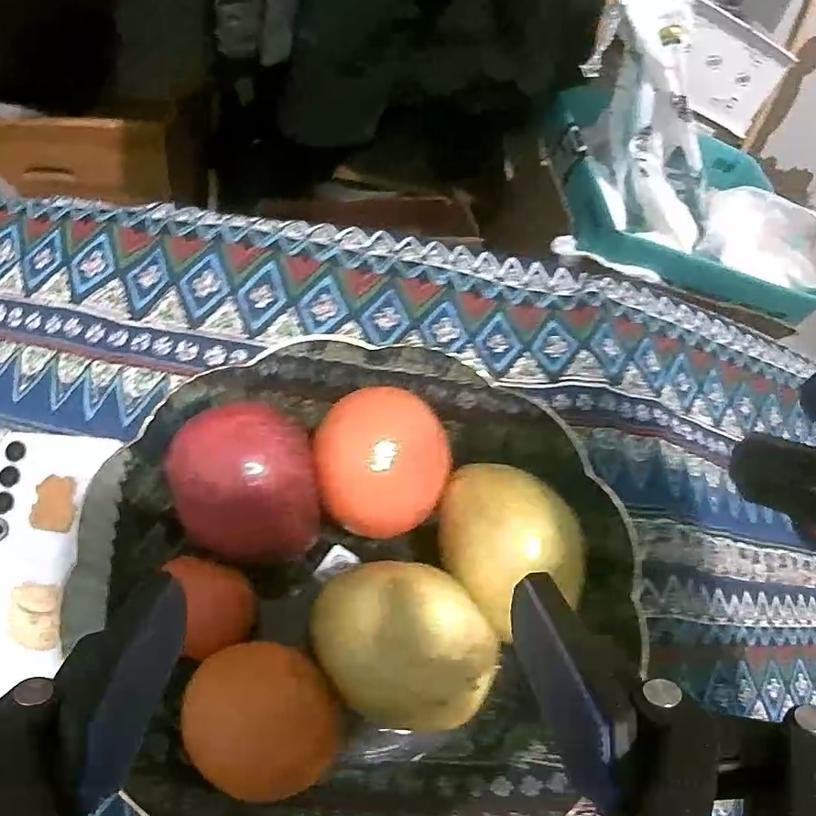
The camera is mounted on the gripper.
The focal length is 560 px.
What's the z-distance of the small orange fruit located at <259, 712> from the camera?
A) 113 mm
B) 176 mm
B

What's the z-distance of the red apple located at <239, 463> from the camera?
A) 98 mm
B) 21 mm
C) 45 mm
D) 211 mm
D

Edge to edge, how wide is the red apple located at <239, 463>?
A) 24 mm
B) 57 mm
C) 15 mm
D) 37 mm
B

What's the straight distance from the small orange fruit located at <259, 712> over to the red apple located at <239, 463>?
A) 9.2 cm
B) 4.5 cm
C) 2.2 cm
A

